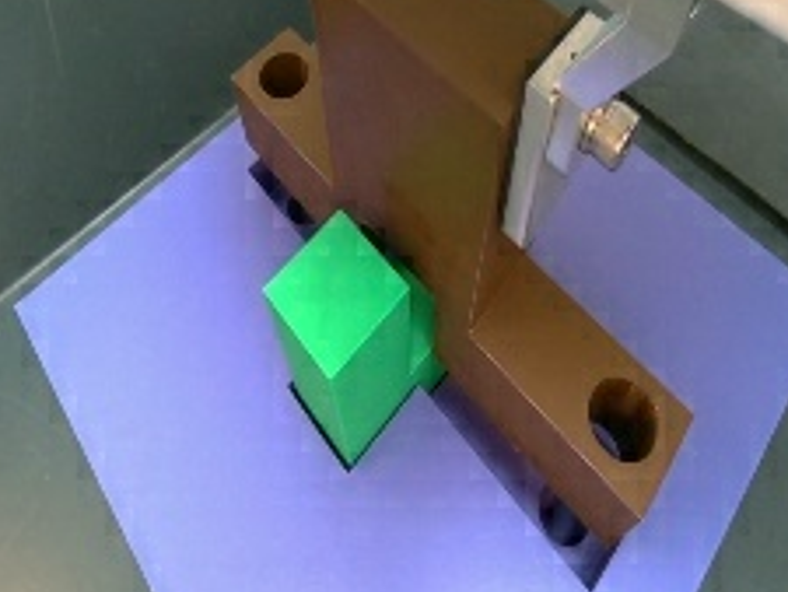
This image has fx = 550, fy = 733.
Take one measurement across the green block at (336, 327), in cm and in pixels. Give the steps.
Actual size ≈ 5.7 cm
Edge pixels: (284, 269), (400, 400)
Size in pixels = sqrt((400 - 284)^2 + (400 - 269)^2) = 175 px
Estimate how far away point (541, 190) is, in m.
0.12
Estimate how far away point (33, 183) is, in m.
0.27
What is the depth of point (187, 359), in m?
0.20
